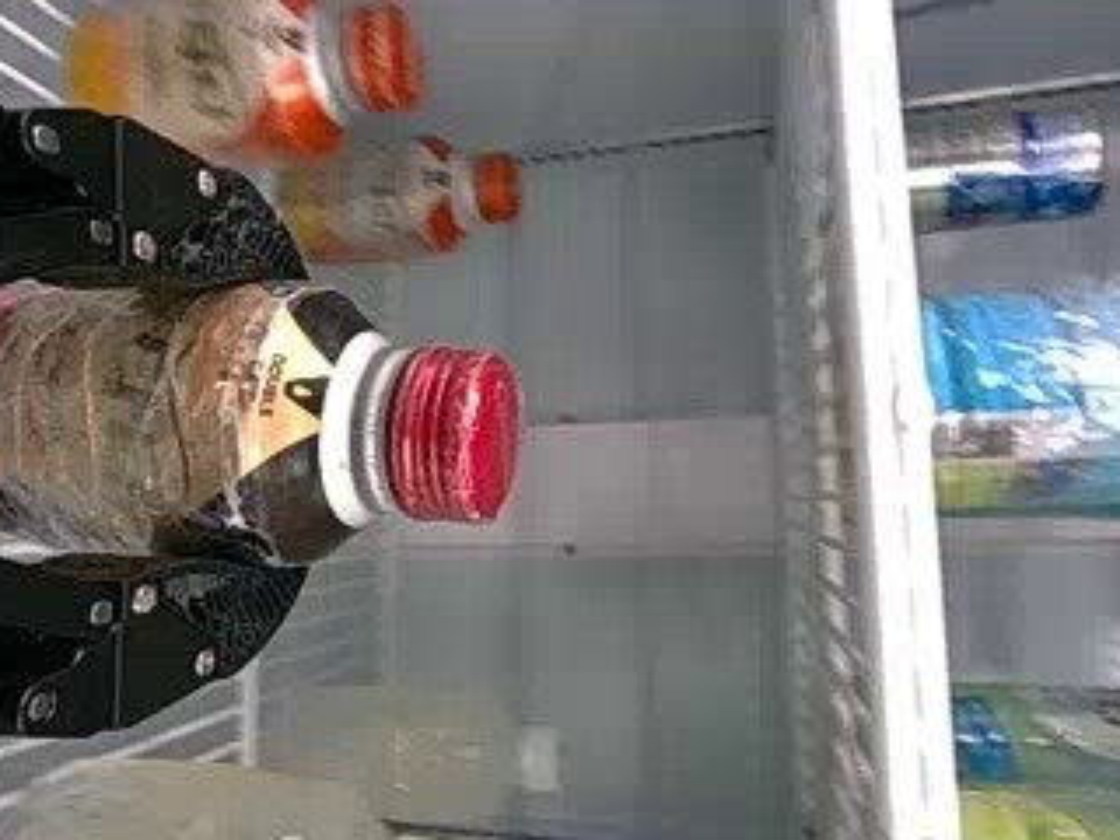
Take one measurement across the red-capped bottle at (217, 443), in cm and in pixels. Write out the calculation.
Physical size ≈ 5.1 cm
Edge pixels: (217, 292), (217, 540)
Size in pixels = 540 − 292 = 248 px
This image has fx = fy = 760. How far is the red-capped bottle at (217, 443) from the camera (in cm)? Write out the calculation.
Depth = focal length × physical size ÷ size in pixels = 760 × 5.1 ÷ 248 = 15.6 cm
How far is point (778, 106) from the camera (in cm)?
46.9
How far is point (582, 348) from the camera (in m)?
0.55
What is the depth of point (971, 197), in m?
0.35
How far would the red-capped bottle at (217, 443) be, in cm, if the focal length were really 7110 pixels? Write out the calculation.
Depth = focal length × physical size ÷ size in pixels = 7110 × 5.1 ÷ 248 = 146.2 cm
